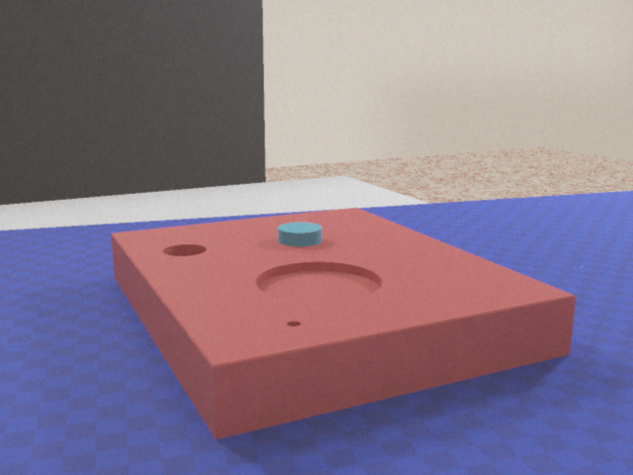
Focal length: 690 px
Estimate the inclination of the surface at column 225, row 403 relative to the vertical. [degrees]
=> roughly 0 degrees
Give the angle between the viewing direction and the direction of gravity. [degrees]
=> roughly 75 degrees
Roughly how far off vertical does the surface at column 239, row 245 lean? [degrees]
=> roughly 90 degrees
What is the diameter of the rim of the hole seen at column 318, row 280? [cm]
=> roughly 4.7 centimetres
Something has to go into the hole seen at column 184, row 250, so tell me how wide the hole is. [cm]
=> roughly 1.9 centimetres
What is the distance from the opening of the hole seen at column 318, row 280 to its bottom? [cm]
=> roughly 0.4 centimetres
